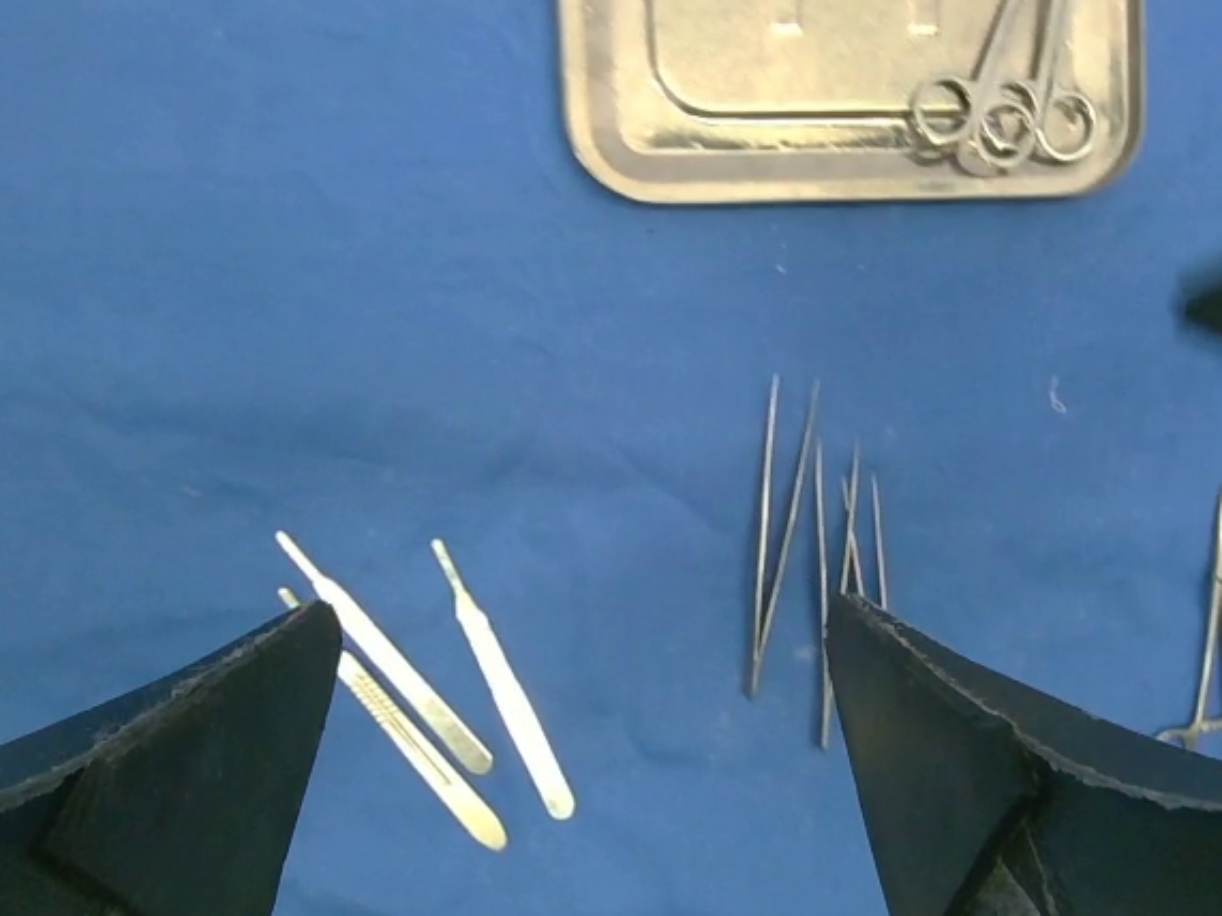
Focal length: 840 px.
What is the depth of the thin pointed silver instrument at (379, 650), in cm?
33.4
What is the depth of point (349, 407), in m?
0.318
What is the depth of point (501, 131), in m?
0.318
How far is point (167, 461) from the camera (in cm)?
31.0
